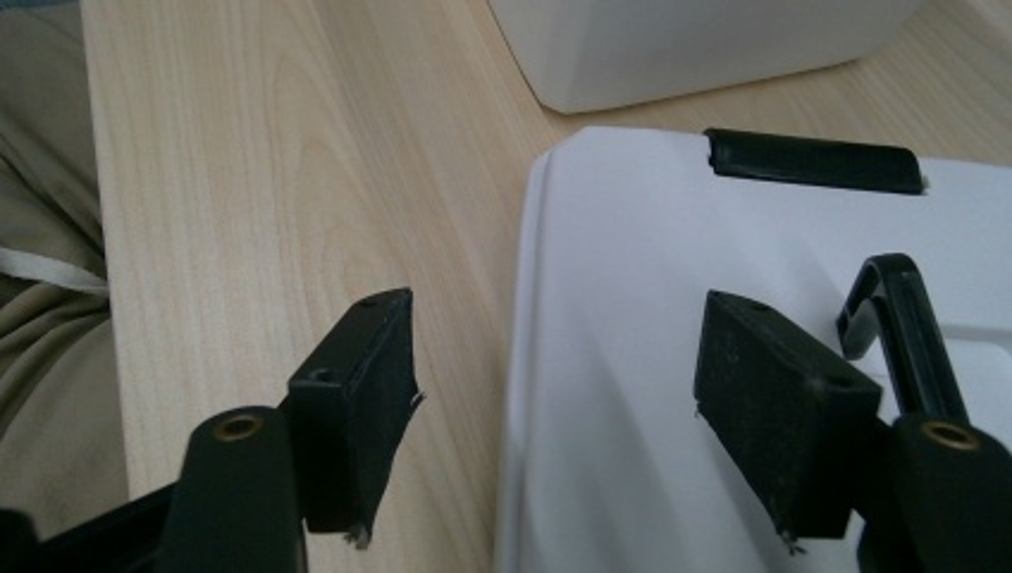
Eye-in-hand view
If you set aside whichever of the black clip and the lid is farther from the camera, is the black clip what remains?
yes
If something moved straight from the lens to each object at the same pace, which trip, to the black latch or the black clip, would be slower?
the black latch
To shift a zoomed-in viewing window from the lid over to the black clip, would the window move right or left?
right
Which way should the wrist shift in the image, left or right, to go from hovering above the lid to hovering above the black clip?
right
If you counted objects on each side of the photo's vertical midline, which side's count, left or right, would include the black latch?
right
